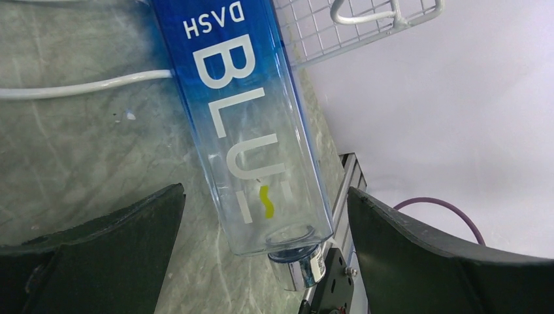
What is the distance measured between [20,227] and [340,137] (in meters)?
0.419

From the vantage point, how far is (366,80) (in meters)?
0.401

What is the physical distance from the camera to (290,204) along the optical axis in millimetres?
149

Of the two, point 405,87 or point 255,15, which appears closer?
point 255,15

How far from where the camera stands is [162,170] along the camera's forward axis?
159 millimetres

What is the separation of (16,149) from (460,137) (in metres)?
0.467

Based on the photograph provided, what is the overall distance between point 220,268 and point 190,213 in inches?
1.71

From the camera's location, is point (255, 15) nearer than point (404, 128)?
Yes

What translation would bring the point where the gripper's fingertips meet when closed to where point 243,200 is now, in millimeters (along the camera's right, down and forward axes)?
(-12, 5, 2)

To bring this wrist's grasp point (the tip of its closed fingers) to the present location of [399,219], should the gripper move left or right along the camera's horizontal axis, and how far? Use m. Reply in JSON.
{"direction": "right", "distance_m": 0.049}

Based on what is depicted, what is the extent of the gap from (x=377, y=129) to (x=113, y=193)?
388 mm

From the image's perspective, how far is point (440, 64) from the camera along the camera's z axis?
0.357m

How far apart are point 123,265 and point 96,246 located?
1.8 centimetres

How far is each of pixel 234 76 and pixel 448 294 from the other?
0.118m

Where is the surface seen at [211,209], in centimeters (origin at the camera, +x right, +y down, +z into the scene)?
(-4.3, 3.3, 18.6)

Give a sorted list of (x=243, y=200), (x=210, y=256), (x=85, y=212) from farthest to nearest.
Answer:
(x=210, y=256) → (x=243, y=200) → (x=85, y=212)

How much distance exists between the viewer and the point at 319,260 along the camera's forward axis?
0.575 ft

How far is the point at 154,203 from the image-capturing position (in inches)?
4.48

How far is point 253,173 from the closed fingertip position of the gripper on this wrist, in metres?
0.012

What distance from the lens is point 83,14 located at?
0.136m

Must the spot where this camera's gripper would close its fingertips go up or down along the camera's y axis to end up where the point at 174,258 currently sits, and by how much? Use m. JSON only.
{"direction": "down", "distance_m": 0.038}

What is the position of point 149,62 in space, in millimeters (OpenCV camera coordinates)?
(-74, -56, 164)

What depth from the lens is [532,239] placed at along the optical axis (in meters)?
0.453

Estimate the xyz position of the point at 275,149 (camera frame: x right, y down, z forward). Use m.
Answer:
(0.000, -0.005, 0.143)

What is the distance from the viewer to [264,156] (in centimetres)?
14.4

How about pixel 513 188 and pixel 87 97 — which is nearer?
pixel 87 97

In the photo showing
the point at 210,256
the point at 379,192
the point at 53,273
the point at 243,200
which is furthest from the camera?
the point at 379,192
